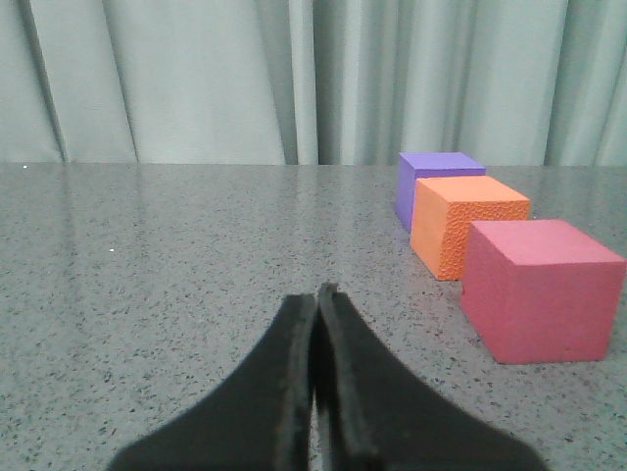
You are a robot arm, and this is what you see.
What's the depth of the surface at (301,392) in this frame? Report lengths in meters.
0.079m
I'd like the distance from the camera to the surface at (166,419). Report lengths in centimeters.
21.6cm
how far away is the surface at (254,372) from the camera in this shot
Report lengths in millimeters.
81mm
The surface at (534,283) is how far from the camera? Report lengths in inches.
9.4in
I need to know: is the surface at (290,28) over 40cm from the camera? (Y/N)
Y
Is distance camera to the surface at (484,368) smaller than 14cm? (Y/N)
N
